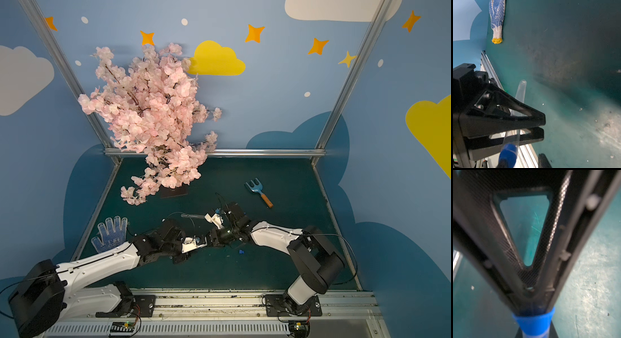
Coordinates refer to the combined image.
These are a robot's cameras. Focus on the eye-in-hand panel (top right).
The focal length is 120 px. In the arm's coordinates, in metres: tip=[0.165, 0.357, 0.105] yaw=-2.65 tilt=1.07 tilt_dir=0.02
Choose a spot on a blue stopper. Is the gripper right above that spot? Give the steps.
Blue stopper: pixel (508, 152)
Going straight down, the gripper lands at: (521, 162)
Offset right in the picture ≈ -0.003 m
Offset up in the picture ≈ 0.009 m
Picture right, in the arm's axes = (cos(yaw), sin(yaw)) = (cos(-2.65), sin(-2.65)) = (-0.882, -0.472)
Picture up, in the arm's axes = (-sin(yaw), cos(yaw)) = (0.472, -0.882)
Move = offset right * picture right + offset up * picture up = -0.003 * (-0.882, -0.472) + 0.009 * (0.472, -0.882) = (0.007, -0.007) m
New position = tip + move = (0.165, 0.357) + (0.007, -0.007) = (0.172, 0.350) m
Length of the move = sqrt(0.007^2 + (-0.007)^2) = 0.010 m
Lined up (within 0.02 m)? 0.010 < 0.02, so yes
